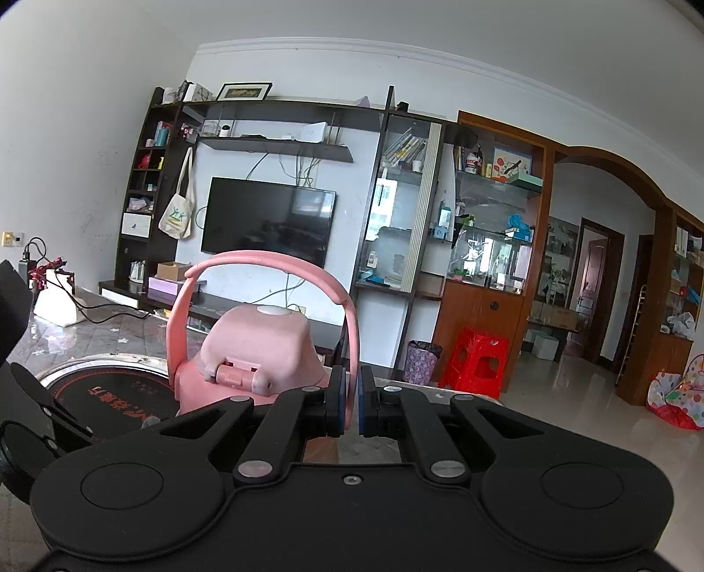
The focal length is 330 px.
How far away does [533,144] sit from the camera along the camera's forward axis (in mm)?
2245

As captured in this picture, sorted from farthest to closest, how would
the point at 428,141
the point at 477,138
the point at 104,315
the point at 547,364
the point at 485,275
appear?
1. the point at 547,364
2. the point at 485,275
3. the point at 477,138
4. the point at 428,141
5. the point at 104,315

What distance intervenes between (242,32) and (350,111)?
4.921 ft

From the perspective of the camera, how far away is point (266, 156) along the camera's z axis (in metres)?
2.46

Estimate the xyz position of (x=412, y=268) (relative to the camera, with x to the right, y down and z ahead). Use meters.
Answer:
(0.383, -0.148, 2.043)

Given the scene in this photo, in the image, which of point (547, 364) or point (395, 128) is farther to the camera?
point (547, 364)

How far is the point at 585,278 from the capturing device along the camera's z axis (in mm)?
4570

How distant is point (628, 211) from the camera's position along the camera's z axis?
3621 mm

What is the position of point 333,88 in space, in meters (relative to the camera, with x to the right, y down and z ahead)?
(-0.149, -1.676, 2.335)

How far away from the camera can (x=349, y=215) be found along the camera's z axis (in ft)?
8.03

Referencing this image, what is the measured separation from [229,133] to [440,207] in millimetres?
1732

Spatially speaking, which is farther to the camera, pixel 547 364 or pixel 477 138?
pixel 547 364

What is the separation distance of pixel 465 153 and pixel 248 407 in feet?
8.77

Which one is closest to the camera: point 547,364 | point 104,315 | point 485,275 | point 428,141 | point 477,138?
point 104,315

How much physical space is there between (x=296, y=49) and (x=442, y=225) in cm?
203.3

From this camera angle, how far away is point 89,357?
1.355 ft

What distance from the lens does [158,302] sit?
2206 millimetres

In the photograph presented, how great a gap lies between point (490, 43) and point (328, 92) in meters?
1.41

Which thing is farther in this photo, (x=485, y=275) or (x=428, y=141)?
(x=485, y=275)

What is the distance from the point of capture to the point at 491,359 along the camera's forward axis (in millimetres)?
2086

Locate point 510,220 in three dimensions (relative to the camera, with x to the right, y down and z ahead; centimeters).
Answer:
(133.2, -60.4, 249.4)

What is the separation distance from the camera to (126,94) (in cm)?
185.1

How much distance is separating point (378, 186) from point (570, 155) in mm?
1783
